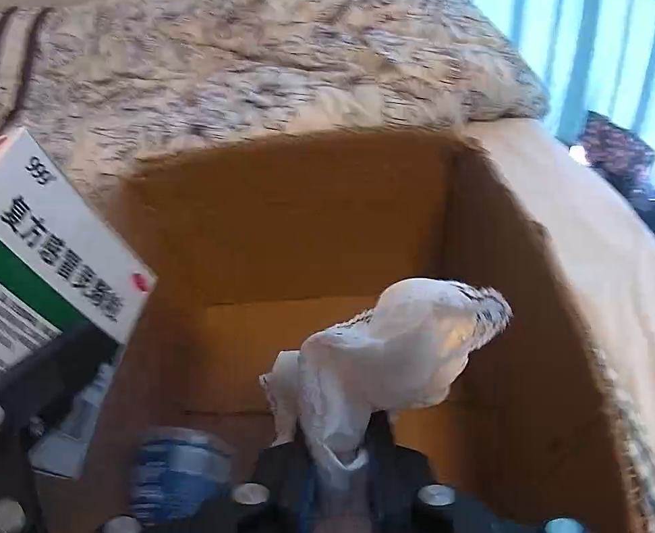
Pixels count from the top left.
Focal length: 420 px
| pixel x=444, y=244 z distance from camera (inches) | 11.6 |
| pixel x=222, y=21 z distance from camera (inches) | 25.6 |
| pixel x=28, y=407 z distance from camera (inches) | 2.8 |
